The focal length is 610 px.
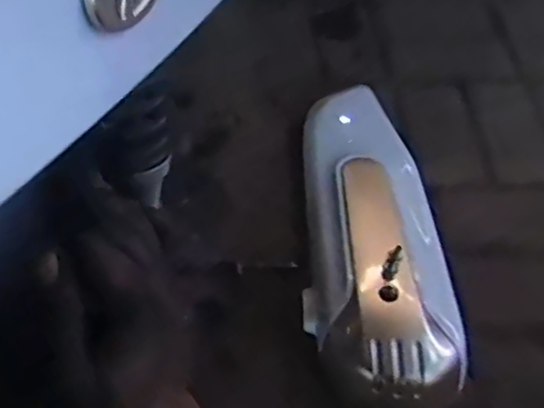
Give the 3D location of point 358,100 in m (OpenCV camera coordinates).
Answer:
(0.133, -0.160, 0.969)

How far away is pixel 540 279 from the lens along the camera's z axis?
802 mm

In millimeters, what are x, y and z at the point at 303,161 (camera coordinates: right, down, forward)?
(45, -61, 887)

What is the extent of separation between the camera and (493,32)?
1078 mm

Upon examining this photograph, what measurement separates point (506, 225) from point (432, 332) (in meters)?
0.316

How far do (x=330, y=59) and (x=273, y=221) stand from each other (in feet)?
1.153

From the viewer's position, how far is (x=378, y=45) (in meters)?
1.076

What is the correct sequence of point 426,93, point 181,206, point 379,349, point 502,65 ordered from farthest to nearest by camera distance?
point 502,65 > point 426,93 > point 181,206 > point 379,349

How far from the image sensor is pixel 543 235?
3.029 feet

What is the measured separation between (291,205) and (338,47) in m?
0.330

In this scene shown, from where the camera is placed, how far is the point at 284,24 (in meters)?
1.080

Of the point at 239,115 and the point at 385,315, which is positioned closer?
the point at 385,315

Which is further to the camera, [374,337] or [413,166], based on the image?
[413,166]

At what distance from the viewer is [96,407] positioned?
0.269 m

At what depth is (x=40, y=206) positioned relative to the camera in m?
0.258

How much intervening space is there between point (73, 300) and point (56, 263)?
18mm

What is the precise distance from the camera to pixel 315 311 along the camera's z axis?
2.390ft

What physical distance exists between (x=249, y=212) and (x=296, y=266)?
4.64 inches

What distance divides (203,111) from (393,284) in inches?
15.05

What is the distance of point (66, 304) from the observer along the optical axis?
26.4 centimetres

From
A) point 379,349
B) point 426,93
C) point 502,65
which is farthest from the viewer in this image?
point 502,65

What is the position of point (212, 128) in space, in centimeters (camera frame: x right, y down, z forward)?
(-8.9, -11.1, 89.9)

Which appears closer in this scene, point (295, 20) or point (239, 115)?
point (239, 115)
